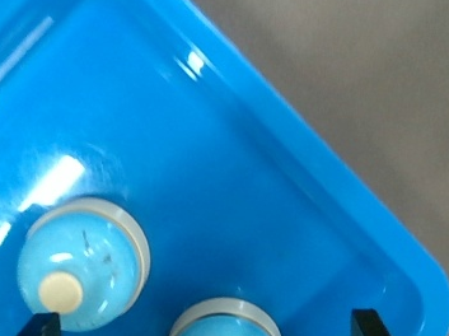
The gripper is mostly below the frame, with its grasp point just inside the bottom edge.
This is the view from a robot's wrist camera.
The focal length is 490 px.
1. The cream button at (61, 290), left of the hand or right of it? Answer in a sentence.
For alignment with the cream button at (61, 290), the direction of travel is left.
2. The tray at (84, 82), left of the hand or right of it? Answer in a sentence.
For alignment with the tray at (84, 82), the direction of travel is left.
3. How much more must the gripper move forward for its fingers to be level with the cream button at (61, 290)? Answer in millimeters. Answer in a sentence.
To be level with the cream button at (61, 290), the gripper must still advance 58 millimeters.
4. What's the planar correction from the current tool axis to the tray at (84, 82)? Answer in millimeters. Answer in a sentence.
The in-plane displacement from the gripper axis to the tray at (84, 82) amounts to 66 millimeters to the left and 79 millimeters up.
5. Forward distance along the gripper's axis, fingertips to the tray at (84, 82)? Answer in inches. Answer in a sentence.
The forward distance from the fingertips along the gripper's pointing direction to the tray at (84, 82) is 3.8 inches.
